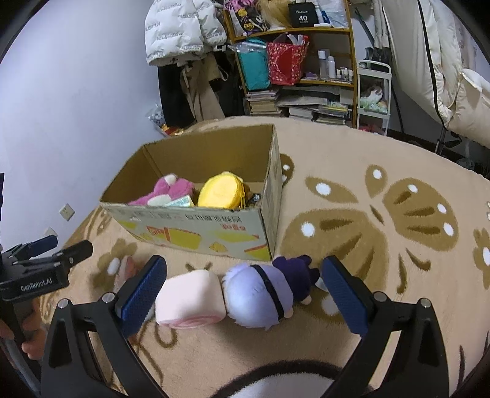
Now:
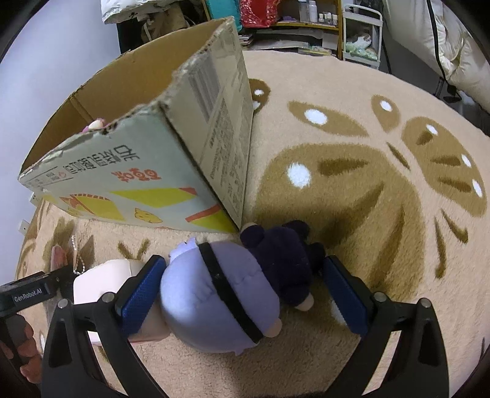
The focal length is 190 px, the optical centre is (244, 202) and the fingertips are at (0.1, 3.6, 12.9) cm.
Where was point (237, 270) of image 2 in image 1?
[275, 278]
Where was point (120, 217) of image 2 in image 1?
[194, 247]
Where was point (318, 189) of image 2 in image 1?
[318, 238]
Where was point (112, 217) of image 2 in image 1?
[187, 246]
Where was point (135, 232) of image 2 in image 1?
[200, 257]
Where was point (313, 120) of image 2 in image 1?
[320, 192]
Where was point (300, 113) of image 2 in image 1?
[312, 187]
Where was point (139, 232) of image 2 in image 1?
[203, 257]
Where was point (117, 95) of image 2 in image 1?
[186, 159]
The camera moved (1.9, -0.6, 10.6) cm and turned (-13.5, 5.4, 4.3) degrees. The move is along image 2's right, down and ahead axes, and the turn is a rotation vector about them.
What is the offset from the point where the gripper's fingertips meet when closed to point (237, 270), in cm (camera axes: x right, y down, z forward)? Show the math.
In image 1: (275, 278)
Lens distortion: too large to triangulate
Depth by eye ≈ 8.7 cm
Right of the camera = (x - centre x) * depth / focal length = (237 - 244) * 8.7 / 190 = -0.3 cm
Down from the camera = (y - centre y) * depth / focal length = (270 - 202) * 8.7 / 190 = 3.1 cm
From the fingertips = (right, down, depth) - fingertips = (-0.3, 3.1, 8.7) - (0.1, 3.6, 12.9) = (-0.4, -0.5, -4.2) cm
Between the fingers? maybe
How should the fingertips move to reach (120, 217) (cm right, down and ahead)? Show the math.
In image 1: (194, 247)
Lens distortion: too large to triangulate
Depth by eye ≈ 13.5 cm
Right of the camera ≈ -10.5 cm
Down from the camera ≈ 1.3 cm
From the fingertips = (right, down, depth) - fingertips = (-10.5, 1.3, 13.5) - (0.1, 3.6, 12.9) = (-10.6, -2.3, 0.6) cm
Between the fingers? no
